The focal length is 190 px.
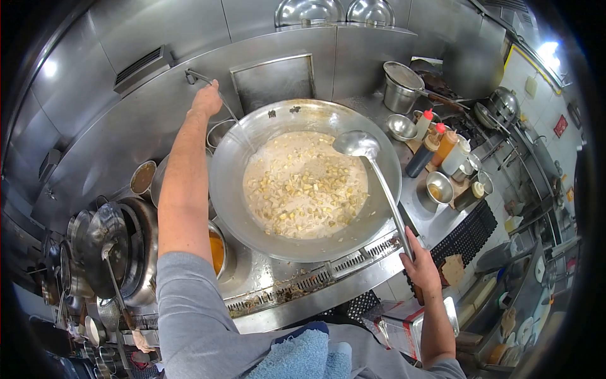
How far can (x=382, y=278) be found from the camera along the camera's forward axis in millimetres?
554

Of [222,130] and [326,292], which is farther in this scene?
[222,130]

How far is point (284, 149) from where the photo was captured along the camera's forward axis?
26.15 inches

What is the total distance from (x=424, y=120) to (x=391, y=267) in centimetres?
66.3

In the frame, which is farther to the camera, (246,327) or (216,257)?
(216,257)

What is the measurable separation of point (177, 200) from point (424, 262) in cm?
48.3

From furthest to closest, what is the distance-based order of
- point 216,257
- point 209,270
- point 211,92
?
point 216,257 > point 211,92 > point 209,270

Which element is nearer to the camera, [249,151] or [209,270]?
[209,270]

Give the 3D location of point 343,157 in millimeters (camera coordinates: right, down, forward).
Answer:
(167, -114, 637)

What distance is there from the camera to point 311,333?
0.18 meters

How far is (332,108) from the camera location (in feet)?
2.10

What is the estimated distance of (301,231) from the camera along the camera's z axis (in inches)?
20.88

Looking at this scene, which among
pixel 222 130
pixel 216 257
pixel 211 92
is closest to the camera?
pixel 211 92

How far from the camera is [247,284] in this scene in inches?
24.85

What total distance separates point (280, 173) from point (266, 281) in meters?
0.39

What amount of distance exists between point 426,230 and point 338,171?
0.43 m

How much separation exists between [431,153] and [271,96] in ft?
2.33

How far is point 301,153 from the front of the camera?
651mm

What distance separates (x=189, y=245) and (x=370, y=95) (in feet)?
3.85

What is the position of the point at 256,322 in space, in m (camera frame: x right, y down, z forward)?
(-0.120, 0.424, 0.514)

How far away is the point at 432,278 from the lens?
1.042 feet

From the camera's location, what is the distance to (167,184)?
0.774 ft

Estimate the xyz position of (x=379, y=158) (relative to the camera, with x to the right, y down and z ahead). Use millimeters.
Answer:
(273, -106, 569)
